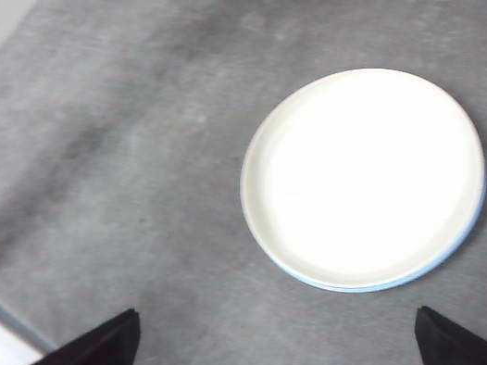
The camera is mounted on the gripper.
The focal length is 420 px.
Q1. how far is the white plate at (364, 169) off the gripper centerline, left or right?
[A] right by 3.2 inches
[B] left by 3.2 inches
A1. A

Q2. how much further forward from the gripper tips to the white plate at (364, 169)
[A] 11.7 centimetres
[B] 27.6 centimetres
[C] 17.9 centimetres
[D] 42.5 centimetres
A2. B

